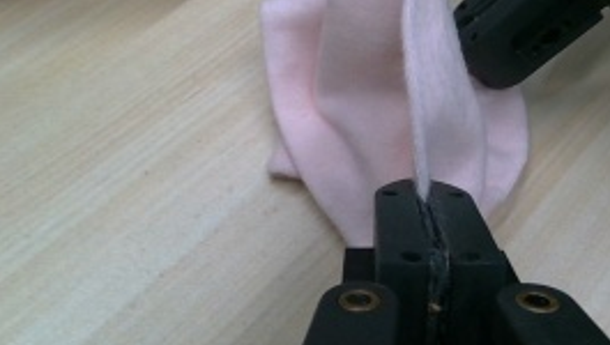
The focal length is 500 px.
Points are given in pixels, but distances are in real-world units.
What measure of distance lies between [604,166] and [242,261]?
114 millimetres

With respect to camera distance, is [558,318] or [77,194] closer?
[558,318]

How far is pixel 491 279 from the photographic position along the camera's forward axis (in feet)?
0.238

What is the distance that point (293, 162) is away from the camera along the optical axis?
14.7 centimetres

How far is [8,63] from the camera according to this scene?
0.172 meters

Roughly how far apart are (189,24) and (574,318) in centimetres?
15.3

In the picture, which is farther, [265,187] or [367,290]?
[265,187]

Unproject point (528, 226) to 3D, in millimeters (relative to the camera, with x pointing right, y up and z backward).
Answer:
(65, -16, -138)

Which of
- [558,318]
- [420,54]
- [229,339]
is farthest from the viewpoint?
[229,339]

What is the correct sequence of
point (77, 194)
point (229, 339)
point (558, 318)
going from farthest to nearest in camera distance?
point (77, 194) → point (229, 339) → point (558, 318)

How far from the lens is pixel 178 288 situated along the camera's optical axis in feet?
0.445

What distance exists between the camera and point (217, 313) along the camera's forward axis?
132mm

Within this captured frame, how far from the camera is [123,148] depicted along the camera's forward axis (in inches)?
6.14

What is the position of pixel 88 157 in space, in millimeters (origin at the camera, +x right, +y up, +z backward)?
(-62, 4, -155)

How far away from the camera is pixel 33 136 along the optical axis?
0.522 ft

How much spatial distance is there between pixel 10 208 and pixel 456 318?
128 millimetres

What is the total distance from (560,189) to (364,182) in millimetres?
63

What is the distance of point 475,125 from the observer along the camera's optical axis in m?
0.108

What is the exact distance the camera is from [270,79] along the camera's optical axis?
160mm

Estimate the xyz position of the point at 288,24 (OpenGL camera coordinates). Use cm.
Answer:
(-0.4, 4.7, -16.4)

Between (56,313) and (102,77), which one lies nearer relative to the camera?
(56,313)

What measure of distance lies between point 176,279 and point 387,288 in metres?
0.080

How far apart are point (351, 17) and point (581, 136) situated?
0.095 meters
